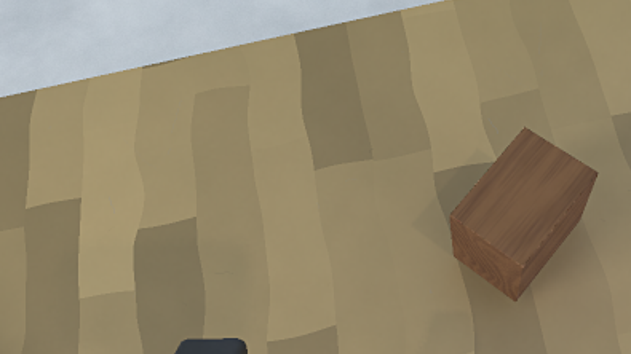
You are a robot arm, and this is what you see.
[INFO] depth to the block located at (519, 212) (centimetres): 22.6
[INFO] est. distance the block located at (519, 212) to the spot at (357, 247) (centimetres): 8.4
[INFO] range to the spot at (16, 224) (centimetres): 33.4
